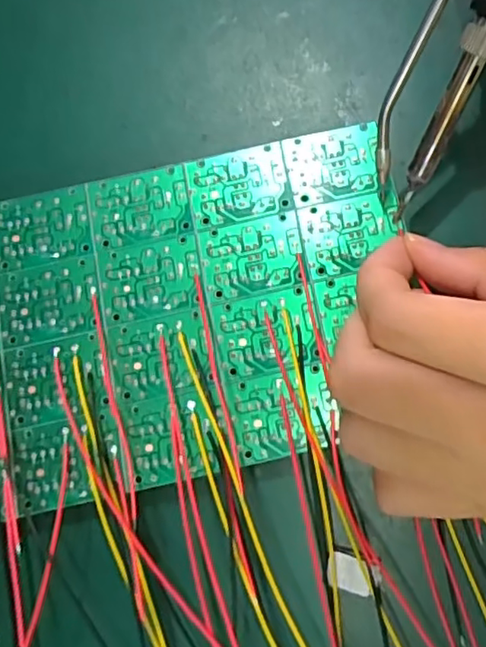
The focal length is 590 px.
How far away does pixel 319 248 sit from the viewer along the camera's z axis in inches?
7.76

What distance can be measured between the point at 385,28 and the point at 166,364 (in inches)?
5.91

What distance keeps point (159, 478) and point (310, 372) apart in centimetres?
5.7

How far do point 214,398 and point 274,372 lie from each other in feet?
0.069

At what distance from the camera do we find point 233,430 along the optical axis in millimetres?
198

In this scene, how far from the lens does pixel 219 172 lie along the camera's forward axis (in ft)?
0.666

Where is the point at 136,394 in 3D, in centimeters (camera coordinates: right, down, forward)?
(-3.3, 2.0, 20.4)

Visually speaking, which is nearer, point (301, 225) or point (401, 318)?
point (401, 318)

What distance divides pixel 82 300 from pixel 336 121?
111 mm

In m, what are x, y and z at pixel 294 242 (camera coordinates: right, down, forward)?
(0.018, -0.029, 0.198)

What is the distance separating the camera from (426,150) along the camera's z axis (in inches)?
6.92

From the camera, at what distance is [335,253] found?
7.72 inches

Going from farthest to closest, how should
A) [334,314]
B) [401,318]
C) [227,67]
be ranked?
[227,67]
[334,314]
[401,318]

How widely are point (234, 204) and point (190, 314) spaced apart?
1.56 inches

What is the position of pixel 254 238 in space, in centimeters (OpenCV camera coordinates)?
(0.5, -3.0, 20.0)

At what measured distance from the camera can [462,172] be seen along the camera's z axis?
203 mm

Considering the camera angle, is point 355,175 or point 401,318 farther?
point 355,175

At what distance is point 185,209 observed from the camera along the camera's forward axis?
205mm

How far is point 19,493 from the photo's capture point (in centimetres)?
20.7

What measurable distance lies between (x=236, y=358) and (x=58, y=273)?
6.7 centimetres

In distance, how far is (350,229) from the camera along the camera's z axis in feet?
0.641

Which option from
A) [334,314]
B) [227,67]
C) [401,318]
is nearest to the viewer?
[401,318]
